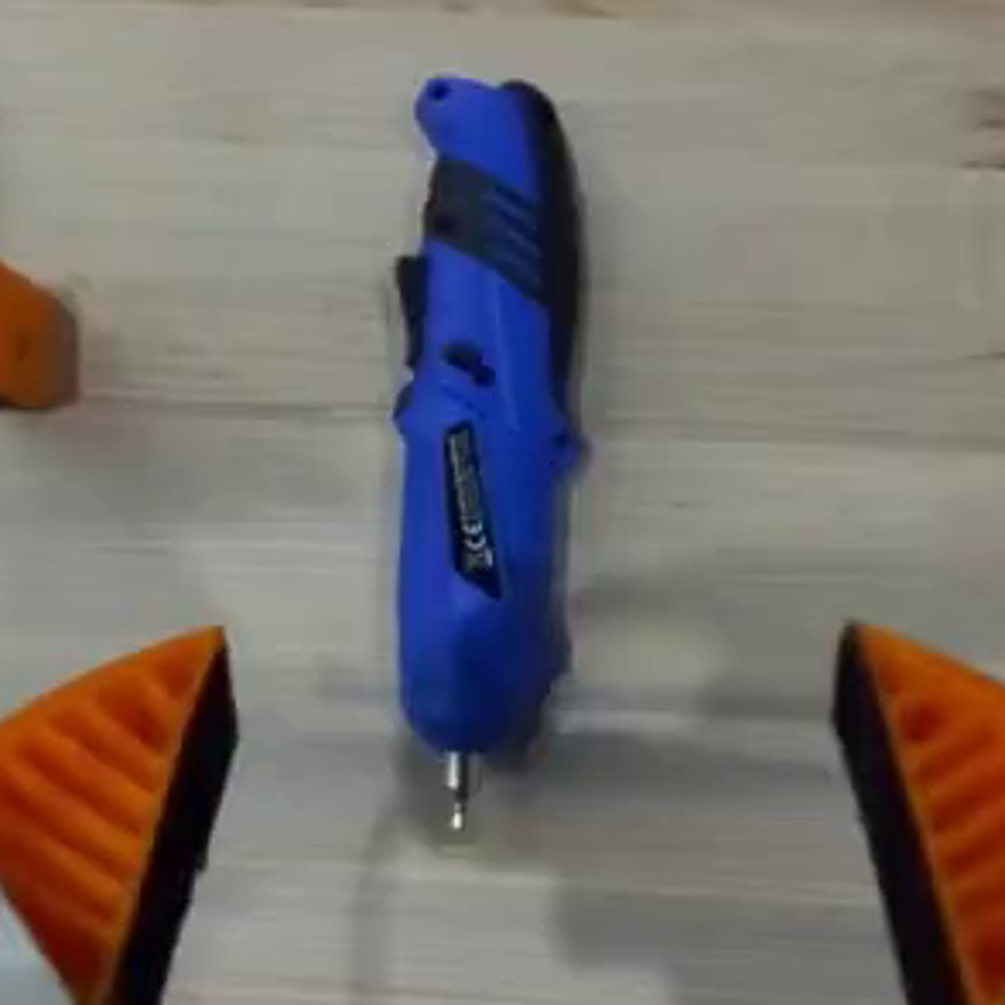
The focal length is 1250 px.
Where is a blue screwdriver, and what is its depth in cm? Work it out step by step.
Pixel: (490, 271)
Edge pixels: (488, 87), (488, 750)
Apparent span = 750 − 87 = 663 px
Real span ≈ 19.7 cm
Distance from the camera = focal length × real span ÷ apparent span = 1250 × 19.7 ÷ 663 = 37.1 cm
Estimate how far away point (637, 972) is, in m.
0.398
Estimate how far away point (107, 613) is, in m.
0.408
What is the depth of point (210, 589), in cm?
40.7
